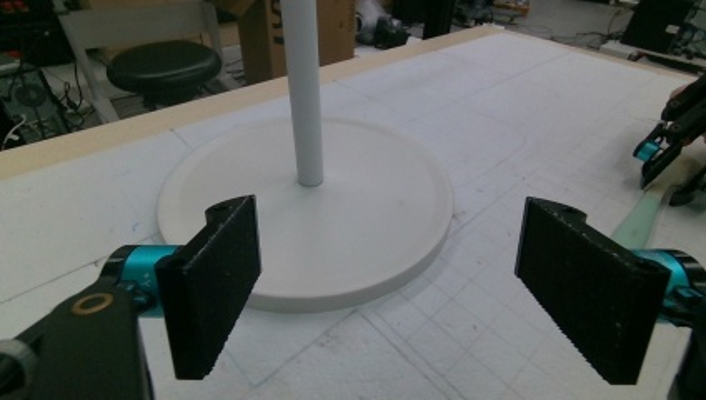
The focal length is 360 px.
**How far is the utensil at (646, 220) from the white stand at (333, 232)?**
about 235 mm

**When you look at this photo, can you tell me which of the two, the utensil at (646, 220) or the white stand at (333, 232), is positioned farther away from the camera that took it?**
the utensil

**How far is the surface at (601, 97) from the surface at (575, 292)?**
about 482 mm

**How far does the surface at (468, 95) lie from the point of view of this shot?**
about 442 mm

**Estimate how far the surface at (323, 102) lies from the surface at (468, 95) in the physical scene.**
about 180 mm

**Please determine whether the surface at (164, 77) is closer to the camera than the surface at (601, 97). Return a boolean.**
false

**How far away from the viewer does the surface at (323, 102) sit?**
about 405 mm

**Answer this for the image: the surface at (393, 40) closer to the camera than the surface at (255, 337)? Return a boolean.**
false

